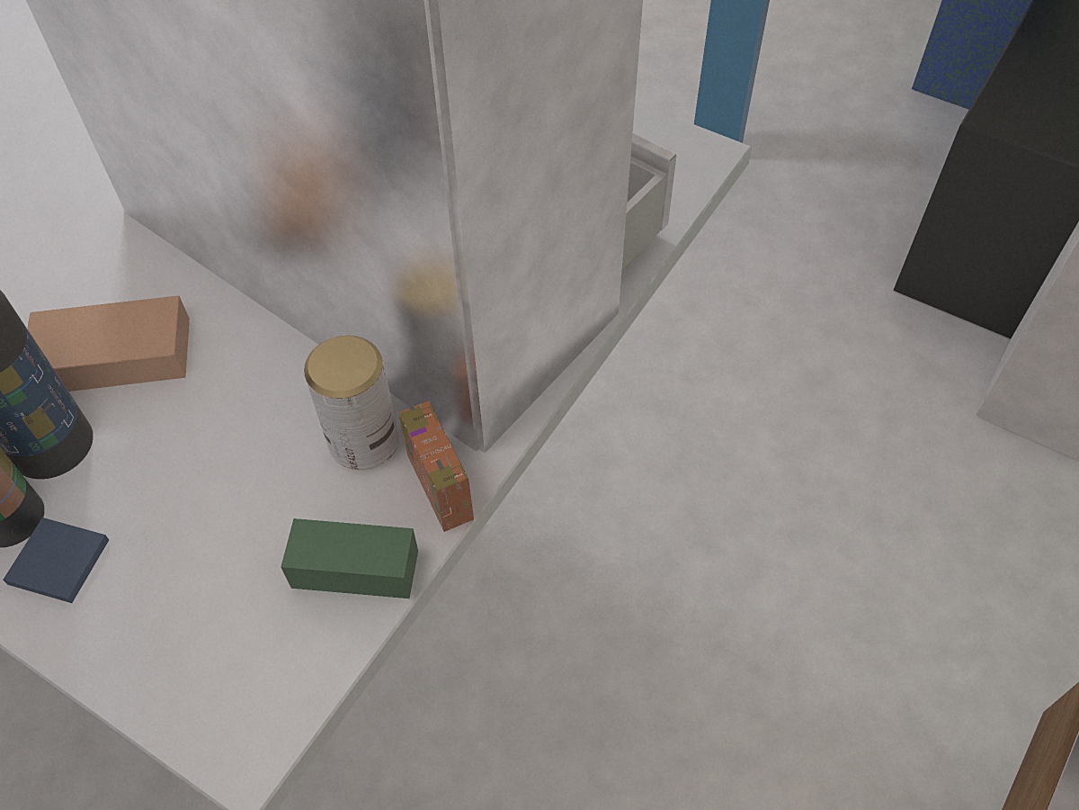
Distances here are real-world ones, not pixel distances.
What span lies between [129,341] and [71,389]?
7.7cm

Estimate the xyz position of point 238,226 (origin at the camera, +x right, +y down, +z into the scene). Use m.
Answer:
(-0.280, -0.166, 0.967)

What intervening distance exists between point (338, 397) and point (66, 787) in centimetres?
104.3

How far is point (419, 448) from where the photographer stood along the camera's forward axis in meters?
0.881

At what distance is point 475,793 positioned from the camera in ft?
5.024

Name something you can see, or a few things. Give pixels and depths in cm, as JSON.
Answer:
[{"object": "block", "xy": [351, 558], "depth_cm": 85.8}]

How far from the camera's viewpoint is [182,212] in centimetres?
103.5

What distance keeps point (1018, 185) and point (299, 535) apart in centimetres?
142.3

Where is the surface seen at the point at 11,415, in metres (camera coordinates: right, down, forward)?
(-0.444, 0.009, 0.873)

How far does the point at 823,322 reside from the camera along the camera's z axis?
203.2cm

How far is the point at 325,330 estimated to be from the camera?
39.51 inches

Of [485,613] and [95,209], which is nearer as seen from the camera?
[95,209]

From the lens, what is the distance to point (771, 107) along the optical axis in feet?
7.867

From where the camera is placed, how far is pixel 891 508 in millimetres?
1795

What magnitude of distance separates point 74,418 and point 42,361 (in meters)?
0.074

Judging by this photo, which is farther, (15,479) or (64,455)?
(64,455)

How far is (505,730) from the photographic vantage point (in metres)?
1.584

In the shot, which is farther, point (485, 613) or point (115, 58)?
point (485, 613)
